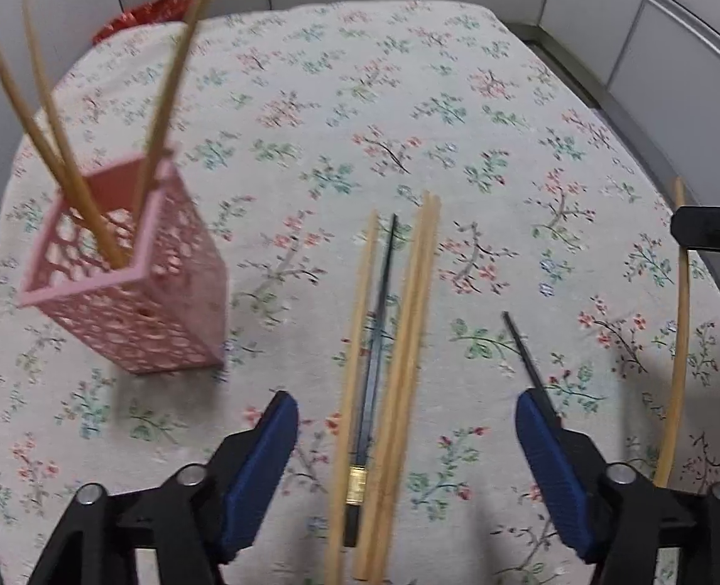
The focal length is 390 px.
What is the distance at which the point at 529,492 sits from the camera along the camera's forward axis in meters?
0.166

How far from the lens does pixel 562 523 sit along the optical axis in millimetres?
67

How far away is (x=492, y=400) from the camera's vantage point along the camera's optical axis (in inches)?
7.56

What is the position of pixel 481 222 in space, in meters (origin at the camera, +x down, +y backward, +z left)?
(-0.048, -0.250, -0.082)

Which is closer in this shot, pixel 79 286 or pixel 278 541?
pixel 79 286

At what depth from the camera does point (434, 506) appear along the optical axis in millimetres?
168

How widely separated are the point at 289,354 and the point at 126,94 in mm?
388

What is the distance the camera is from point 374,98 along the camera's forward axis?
1.048 ft

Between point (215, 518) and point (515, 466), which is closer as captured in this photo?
point (215, 518)

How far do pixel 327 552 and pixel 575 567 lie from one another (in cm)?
13.0

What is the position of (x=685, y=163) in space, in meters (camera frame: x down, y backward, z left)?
(-0.283, -0.566, -0.673)

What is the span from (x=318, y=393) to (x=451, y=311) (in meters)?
0.088

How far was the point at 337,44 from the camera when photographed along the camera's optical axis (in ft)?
1.221

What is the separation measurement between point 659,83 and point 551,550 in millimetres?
909

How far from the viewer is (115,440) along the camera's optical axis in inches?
7.43

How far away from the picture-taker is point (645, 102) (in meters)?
0.626

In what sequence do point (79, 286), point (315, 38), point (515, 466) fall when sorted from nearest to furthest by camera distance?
point (79, 286), point (515, 466), point (315, 38)

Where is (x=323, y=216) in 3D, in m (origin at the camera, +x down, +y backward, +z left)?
(-0.051, -0.258, 0.025)

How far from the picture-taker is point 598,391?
18.8 cm

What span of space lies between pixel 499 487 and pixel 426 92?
12.82 inches

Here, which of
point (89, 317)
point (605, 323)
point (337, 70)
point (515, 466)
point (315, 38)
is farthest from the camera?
point (315, 38)

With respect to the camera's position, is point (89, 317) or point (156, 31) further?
point (156, 31)

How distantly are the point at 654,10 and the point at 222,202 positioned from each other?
926 mm
